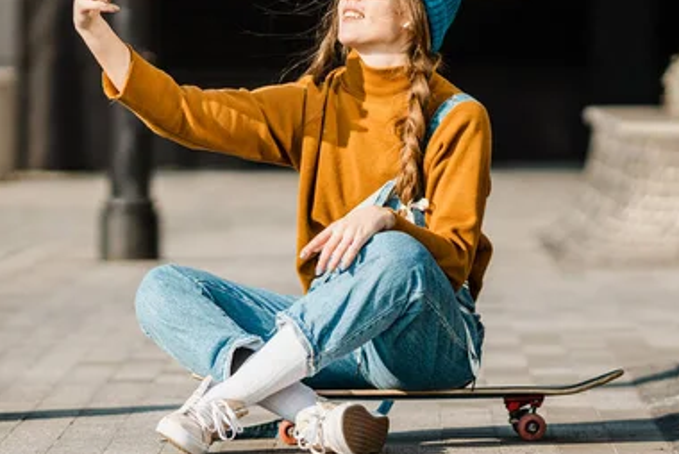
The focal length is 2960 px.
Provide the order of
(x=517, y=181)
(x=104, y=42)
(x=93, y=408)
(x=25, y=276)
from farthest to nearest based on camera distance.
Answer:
(x=517, y=181) > (x=25, y=276) > (x=93, y=408) > (x=104, y=42)

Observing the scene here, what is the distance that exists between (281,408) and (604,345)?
12.3 feet

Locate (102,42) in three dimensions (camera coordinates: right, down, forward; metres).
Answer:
(-0.64, -0.50, 8.00)

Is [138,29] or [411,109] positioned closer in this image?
[411,109]

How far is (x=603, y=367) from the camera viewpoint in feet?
36.2

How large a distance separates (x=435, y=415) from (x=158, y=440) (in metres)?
1.03

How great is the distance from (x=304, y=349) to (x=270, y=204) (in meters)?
14.0

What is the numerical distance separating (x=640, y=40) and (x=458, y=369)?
18611 mm

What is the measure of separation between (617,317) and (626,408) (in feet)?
11.5

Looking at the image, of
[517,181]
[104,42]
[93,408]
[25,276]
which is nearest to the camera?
[104,42]

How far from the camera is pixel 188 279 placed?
8.30 metres

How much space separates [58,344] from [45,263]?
433cm

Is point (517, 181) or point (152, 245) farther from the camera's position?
point (517, 181)

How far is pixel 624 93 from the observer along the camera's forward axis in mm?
26701

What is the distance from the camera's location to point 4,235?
1881 centimetres

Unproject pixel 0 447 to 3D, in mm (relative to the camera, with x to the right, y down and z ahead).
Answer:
(-990, 645, 8649)

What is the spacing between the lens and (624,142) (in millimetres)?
16761

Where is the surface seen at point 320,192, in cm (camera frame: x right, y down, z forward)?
(-5, -10, 834)

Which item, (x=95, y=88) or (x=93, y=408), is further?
(x=95, y=88)

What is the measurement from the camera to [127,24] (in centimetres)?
1625

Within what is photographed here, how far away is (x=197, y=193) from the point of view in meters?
23.4

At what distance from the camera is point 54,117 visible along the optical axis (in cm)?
2635

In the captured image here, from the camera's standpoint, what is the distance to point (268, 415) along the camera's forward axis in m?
9.42
